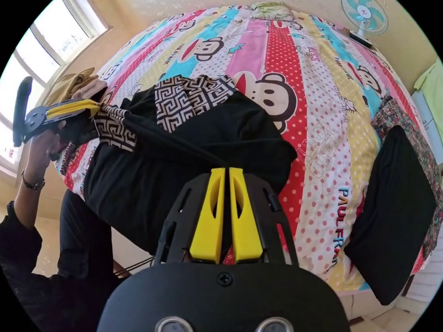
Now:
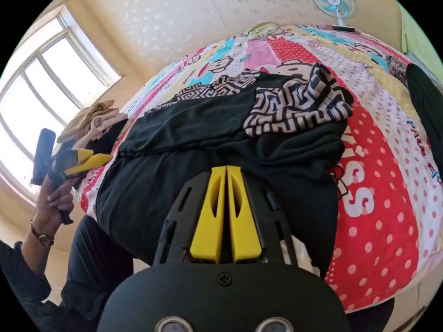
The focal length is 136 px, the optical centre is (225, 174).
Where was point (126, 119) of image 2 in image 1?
[106, 88]
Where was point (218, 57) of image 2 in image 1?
[210, 35]
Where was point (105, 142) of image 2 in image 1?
[84, 117]
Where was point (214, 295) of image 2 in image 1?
on the gripper
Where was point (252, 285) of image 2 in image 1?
on the gripper
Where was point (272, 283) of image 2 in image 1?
on the gripper
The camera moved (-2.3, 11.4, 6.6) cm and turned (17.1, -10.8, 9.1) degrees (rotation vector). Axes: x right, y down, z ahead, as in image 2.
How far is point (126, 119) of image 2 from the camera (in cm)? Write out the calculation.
Match in image 1: (106, 88)
Lens distortion: too large to triangulate
Estimated depth ≈ 59.0 cm
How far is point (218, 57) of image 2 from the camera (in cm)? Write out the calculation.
Match in image 1: (210, 35)
Lens distortion: too large to triangulate
Estimated depth ≈ 53.0 cm
